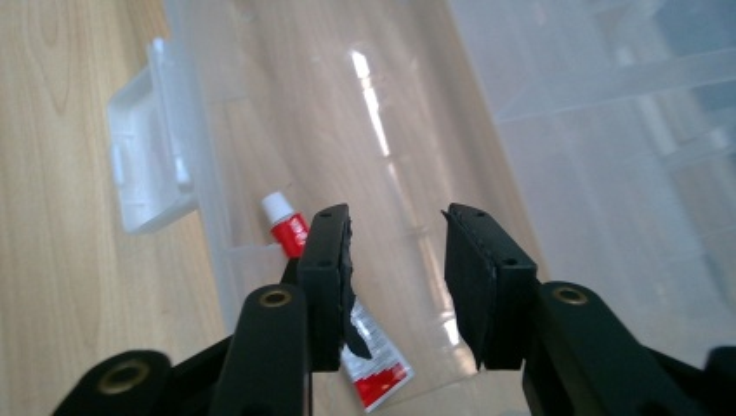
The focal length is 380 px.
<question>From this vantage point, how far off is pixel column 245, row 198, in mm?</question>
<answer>About 236 mm</answer>
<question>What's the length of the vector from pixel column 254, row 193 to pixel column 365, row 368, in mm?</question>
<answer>About 126 mm</answer>
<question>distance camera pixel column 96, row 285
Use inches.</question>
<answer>About 8 in</answer>
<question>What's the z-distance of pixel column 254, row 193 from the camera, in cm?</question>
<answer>About 24 cm</answer>
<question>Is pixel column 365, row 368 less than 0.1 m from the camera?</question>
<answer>No</answer>
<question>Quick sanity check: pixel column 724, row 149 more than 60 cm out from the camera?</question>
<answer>No</answer>
